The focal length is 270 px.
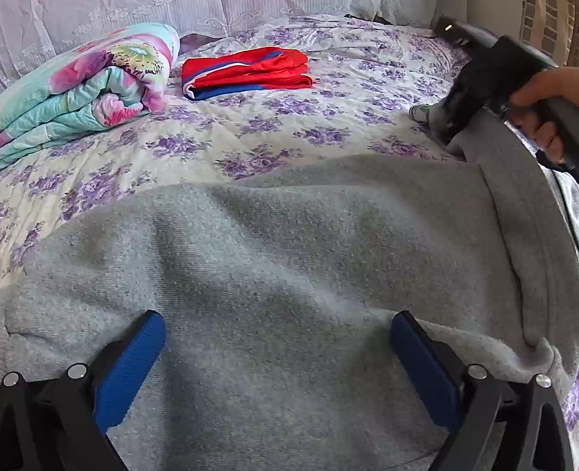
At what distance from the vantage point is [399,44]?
59.1 cm

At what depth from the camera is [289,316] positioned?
11.2cm

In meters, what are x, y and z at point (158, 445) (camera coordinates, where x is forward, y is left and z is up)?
(0.077, 0.052, -0.085)

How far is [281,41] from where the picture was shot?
1.824 ft

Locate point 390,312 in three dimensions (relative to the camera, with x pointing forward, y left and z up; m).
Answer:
(0.118, -0.047, -0.036)

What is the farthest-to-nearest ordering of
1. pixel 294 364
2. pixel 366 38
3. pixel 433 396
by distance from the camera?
pixel 366 38, pixel 294 364, pixel 433 396

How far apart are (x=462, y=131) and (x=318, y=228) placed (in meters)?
0.217

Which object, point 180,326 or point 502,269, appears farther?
point 502,269

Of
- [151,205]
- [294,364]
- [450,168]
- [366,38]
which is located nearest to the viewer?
[294,364]

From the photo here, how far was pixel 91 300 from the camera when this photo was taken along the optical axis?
0.094m

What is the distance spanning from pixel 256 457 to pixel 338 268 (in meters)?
0.093

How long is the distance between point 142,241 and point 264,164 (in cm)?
15.3

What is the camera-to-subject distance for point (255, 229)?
136mm

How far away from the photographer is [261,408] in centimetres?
9.0

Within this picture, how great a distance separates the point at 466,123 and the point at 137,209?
0.958ft

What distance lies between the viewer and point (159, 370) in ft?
0.309

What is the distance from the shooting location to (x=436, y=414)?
64mm

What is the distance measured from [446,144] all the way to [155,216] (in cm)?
31.7

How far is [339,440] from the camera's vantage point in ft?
0.278

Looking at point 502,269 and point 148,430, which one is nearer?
point 148,430

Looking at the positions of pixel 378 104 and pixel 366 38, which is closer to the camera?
pixel 378 104

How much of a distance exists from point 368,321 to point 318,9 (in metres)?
0.792

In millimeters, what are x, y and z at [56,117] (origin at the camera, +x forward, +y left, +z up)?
(251, 323, 168)
